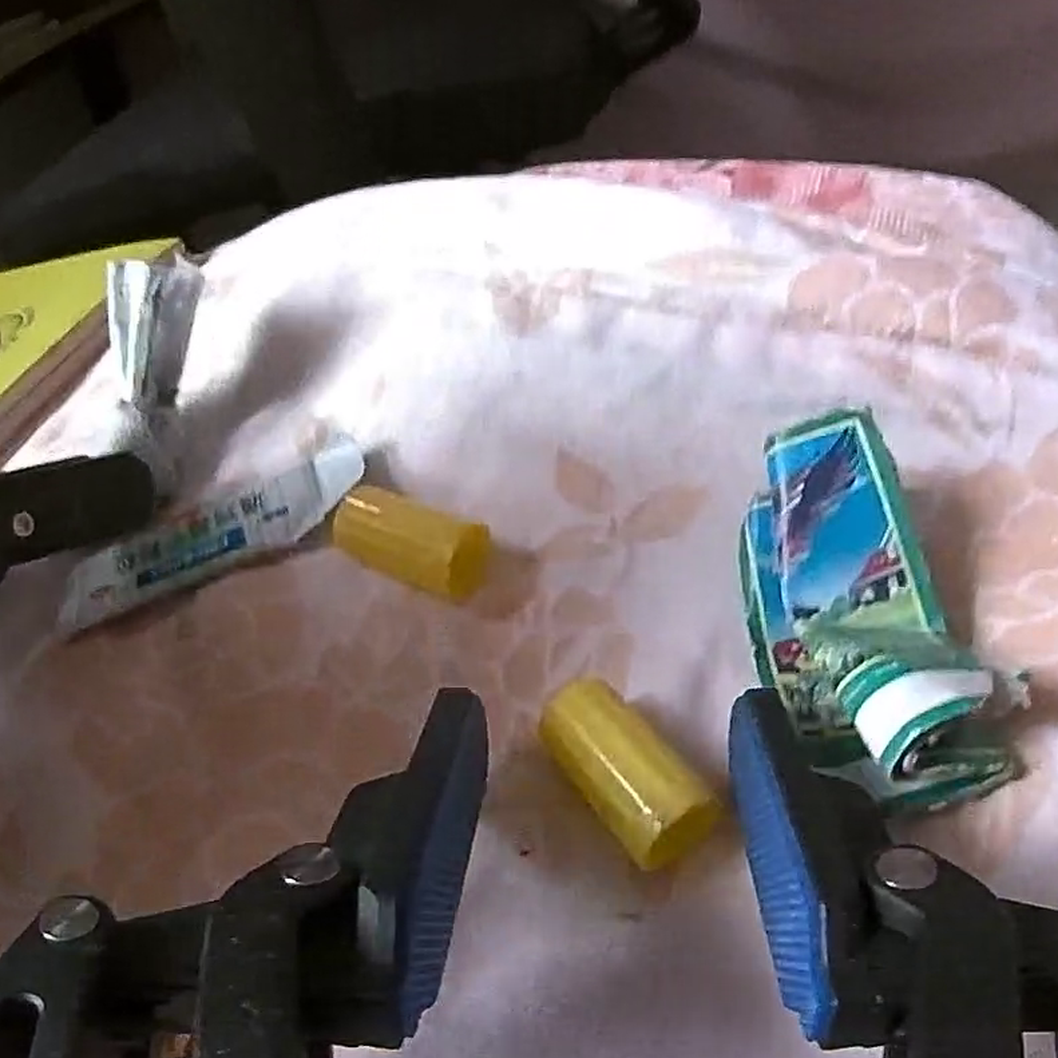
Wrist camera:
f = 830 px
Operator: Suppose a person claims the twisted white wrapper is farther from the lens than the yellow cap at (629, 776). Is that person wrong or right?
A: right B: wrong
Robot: A: right
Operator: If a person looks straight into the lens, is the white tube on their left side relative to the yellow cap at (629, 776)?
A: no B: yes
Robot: A: no
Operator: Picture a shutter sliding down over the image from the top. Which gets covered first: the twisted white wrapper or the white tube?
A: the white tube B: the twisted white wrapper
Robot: B: the twisted white wrapper
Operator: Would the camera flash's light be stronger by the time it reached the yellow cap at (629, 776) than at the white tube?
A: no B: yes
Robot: B: yes
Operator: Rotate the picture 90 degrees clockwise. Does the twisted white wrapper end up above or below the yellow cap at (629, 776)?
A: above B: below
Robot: A: above
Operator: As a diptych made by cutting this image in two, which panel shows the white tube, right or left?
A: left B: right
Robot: A: left
